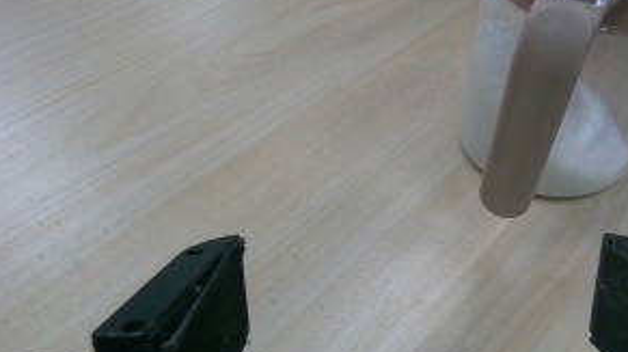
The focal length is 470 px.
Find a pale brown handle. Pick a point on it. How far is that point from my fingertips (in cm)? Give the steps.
Where the fingertips would meet: pixel (424, 258), depth ≈ 11.4 cm
Pale brown handle: pixel (564, 20), depth ≈ 11.8 cm
Forward = object depth - fingertip depth = 11.8 - 11.4 = 0.4 cm
Right of the fingertips ≈ 3.6 cm
Down from the fingertips ≈ -6.0 cm
Distance = √(forward² + right² + down²) = √(0.4² + 3.6² + (-6.0)²) = 7.0 cm
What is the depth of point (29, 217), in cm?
18.9
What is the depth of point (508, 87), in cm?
13.3
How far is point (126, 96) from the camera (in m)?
0.240
